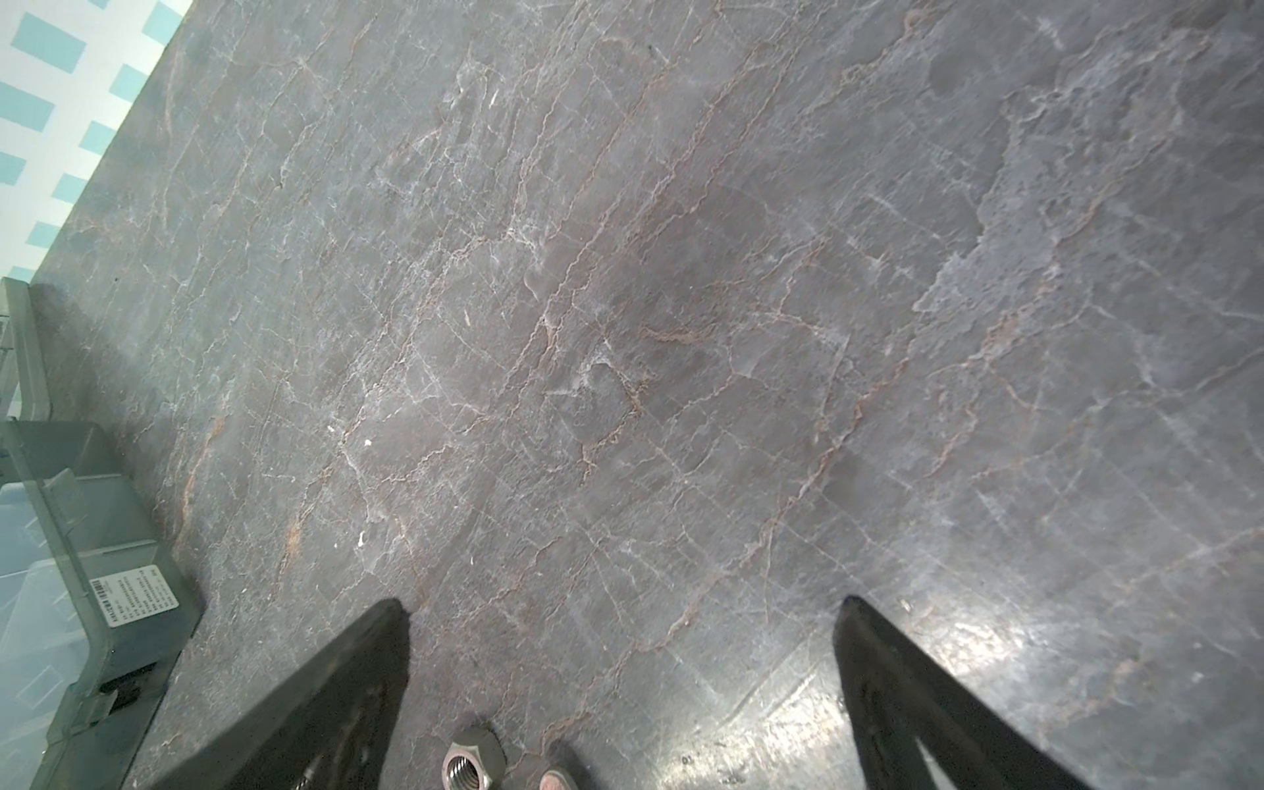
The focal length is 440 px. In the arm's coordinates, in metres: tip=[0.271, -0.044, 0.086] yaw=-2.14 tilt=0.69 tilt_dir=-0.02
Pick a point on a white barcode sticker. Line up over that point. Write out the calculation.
White barcode sticker: at (133, 591)
Where the gripper would land: (698, 543)
Offset right in the image ≈ -0.330 m
Offset up in the image ≈ -0.047 m
Image right, in the arm's axes = (cos(yaw), sin(yaw)) = (cos(-2.14), sin(-2.14)) = (-0.539, -0.842)
Image up, in the arm's axes = (-sin(yaw), cos(yaw)) = (0.842, -0.539)
Move = offset right × image right + offset up × image up = -0.330 × (-0.539, -0.842) + (-0.047) × (0.842, -0.539) = (0.138, 0.303) m
Target = tip + move = (0.271, -0.044) + (0.138, 0.303) = (0.409, 0.259) m
Length of the move = √(0.138² + 0.303²) = 0.333 m
Already lined up (within 0.02 m)? 0.333 ≥ 0.02, so no
